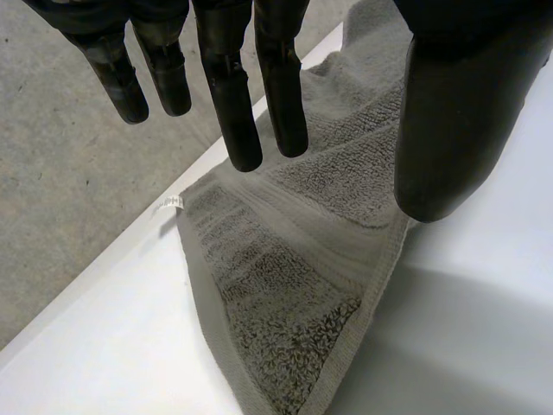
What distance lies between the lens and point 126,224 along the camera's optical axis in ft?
1.98

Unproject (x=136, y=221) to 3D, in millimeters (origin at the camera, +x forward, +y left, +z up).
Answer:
(593, 246, -20)

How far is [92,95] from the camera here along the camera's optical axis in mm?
563

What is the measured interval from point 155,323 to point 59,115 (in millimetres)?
451

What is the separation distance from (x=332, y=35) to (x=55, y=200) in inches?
26.25

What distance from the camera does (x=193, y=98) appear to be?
0.66m

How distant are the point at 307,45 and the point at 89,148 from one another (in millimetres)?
530

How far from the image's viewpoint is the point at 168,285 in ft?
0.95

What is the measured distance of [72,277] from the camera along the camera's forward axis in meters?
0.56

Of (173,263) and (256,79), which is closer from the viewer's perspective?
(173,263)

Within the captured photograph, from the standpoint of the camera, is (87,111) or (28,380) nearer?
(28,380)

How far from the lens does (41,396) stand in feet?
0.98

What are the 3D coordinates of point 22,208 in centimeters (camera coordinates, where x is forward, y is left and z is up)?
(52.0, 39.5, 0.3)

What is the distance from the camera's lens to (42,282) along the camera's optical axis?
54.1 centimetres

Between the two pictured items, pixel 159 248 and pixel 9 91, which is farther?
pixel 9 91

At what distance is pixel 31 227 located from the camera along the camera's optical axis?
1.734ft

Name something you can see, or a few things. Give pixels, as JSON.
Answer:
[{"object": "towel tag", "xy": [170, 203]}]

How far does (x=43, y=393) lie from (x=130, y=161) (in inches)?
15.58
